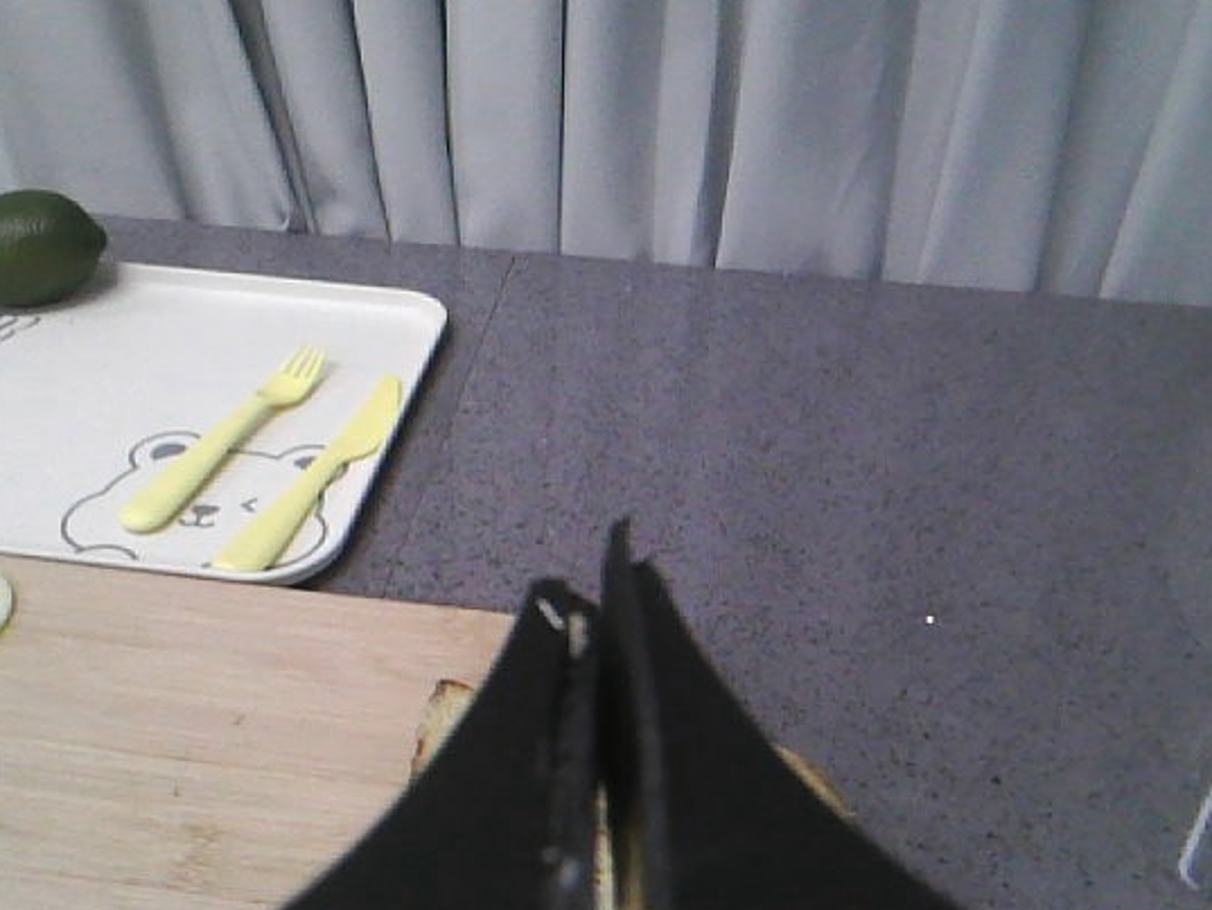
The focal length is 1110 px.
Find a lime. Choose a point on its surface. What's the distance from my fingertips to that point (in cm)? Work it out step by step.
Where the fingertips would meet: at (603, 660), depth ≈ 11.7 cm
Lime: at (23, 247), depth ≈ 62.7 cm
Forward = object depth - fingertip depth = 62.7 - 11.7 = 51.0 cm
Right of the fingertips ≈ -31.2 cm
Down from the fingertips ≈ -9.3 cm
Straight-line distance = √(forward² + right² + down²) = √(51.0² + (-31.2)² + (-9.3)²) = 60.5 cm
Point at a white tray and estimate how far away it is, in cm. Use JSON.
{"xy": [12, 427], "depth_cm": 55.5}
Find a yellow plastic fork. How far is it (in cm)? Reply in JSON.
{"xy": [290, 387], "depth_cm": 58.9}
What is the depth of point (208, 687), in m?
0.400
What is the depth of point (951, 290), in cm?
75.4
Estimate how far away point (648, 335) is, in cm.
67.7
